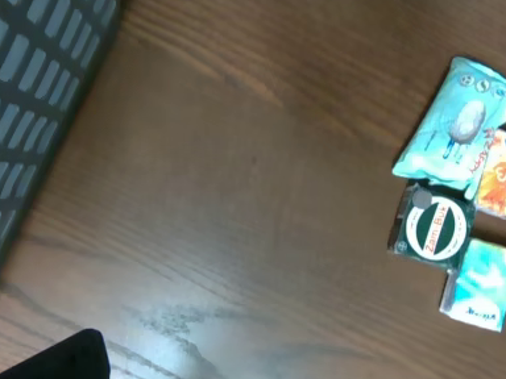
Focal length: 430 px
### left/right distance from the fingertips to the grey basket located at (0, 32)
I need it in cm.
left: 15 centimeters

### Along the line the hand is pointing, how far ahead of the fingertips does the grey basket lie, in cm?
15 centimeters

